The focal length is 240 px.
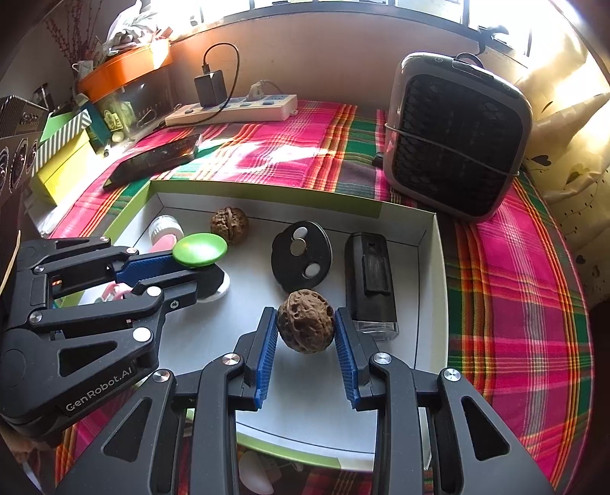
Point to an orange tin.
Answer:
(126, 69)

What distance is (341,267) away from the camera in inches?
6.05

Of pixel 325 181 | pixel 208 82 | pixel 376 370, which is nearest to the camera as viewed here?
pixel 376 370

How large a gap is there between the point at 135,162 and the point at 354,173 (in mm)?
310

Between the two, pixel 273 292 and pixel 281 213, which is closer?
pixel 273 292

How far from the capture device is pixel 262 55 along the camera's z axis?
350mm

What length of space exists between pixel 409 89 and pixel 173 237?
0.198 metres

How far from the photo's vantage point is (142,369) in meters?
0.066

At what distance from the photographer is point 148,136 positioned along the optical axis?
0.361m

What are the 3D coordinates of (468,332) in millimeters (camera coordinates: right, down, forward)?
(110, 51, 122)

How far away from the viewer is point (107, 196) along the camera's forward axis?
0.785 feet

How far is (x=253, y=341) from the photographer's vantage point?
3.61 inches

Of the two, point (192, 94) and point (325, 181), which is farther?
point (192, 94)

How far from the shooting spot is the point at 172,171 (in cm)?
24.7

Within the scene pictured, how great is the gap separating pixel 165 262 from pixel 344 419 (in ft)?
0.435

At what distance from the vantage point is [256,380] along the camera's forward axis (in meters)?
0.071

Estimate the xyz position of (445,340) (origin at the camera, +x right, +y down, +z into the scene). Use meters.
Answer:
(0.064, 0.039, 0.087)

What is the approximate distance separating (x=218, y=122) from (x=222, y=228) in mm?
291
